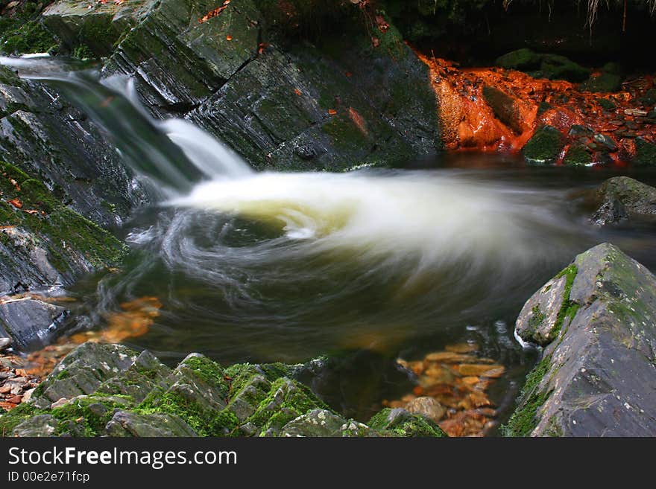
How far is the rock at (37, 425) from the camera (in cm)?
287.9
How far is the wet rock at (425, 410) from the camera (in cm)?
456.2
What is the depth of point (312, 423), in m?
3.199
